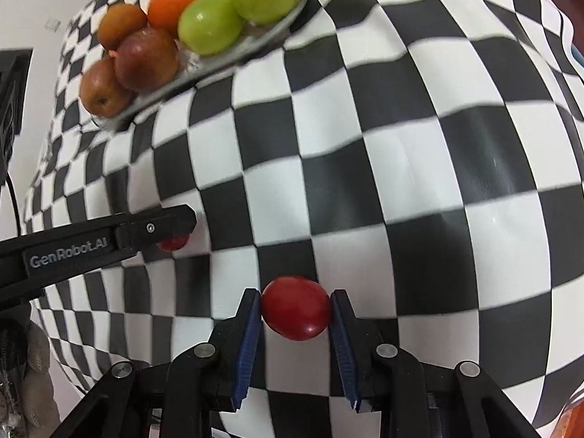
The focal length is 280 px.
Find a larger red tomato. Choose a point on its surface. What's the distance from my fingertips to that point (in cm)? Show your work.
Where the fingertips would meet: at (298, 303), depth ≈ 12.9 cm
Larger red tomato: at (295, 305), depth ≈ 10.9 cm
Forward = object depth - fingertip depth = 10.9 - 12.9 = -2.0 cm
Right of the fingertips ≈ -0.1 cm
Down from the fingertips ≈ -0.5 cm
Distance = sqrt(forward^2 + right^2 + down^2) = sqrt((-2.0)^2 + (-0.1)^2 + (-0.5)^2) = 2.1 cm
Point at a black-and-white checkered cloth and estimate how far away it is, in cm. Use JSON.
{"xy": [426, 156], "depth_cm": 11.9}
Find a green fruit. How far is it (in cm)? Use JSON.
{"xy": [209, 25], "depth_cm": 17.4}
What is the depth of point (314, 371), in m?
0.142
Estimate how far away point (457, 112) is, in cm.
10.9
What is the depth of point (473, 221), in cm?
10.6
